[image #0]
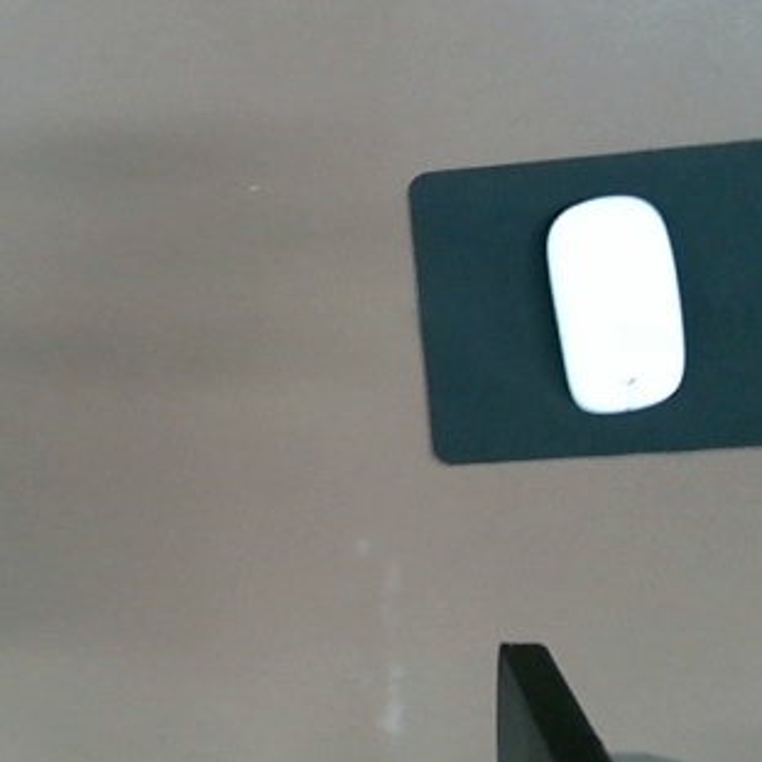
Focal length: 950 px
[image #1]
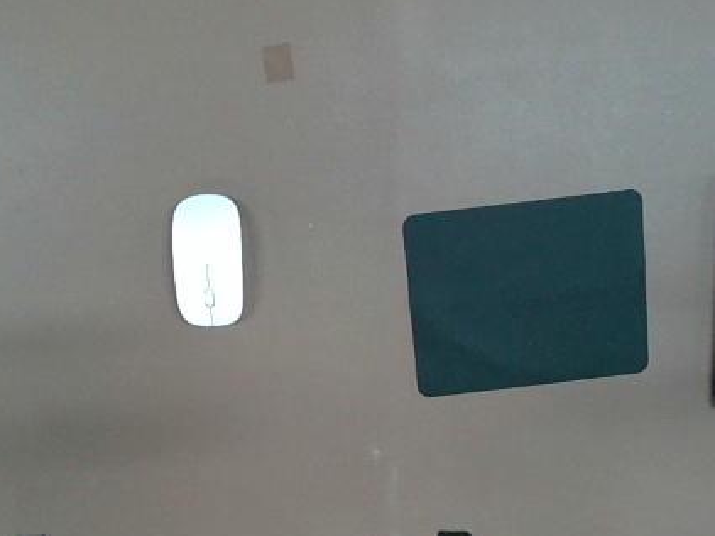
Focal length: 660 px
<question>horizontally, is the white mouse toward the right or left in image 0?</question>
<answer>right</answer>
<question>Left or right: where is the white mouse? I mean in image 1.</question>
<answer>left</answer>
